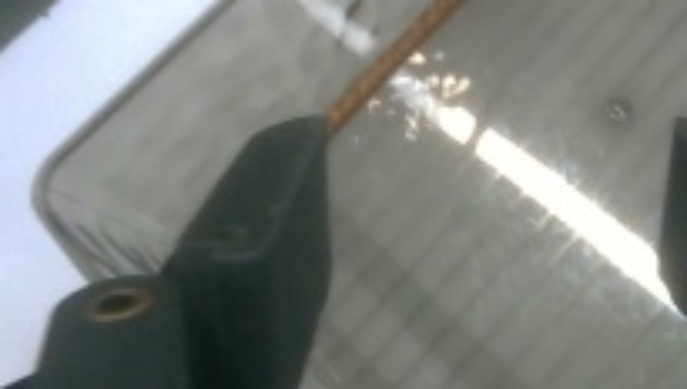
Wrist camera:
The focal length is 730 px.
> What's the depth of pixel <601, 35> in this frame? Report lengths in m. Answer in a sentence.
From the lens, pixel <601, 35> is about 0.227 m away.
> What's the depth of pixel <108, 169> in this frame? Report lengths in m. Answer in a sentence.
From the lens, pixel <108, 169> is about 0.196 m away.
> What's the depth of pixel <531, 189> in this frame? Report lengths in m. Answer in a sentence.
From the lens, pixel <531, 189> is about 0.219 m away.
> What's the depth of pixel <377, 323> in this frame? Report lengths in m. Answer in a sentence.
From the lens, pixel <377, 323> is about 0.223 m away.
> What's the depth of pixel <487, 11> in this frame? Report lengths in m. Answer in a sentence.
From the lens, pixel <487, 11> is about 0.243 m away.
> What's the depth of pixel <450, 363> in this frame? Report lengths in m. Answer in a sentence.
From the lens, pixel <450, 363> is about 0.212 m away.
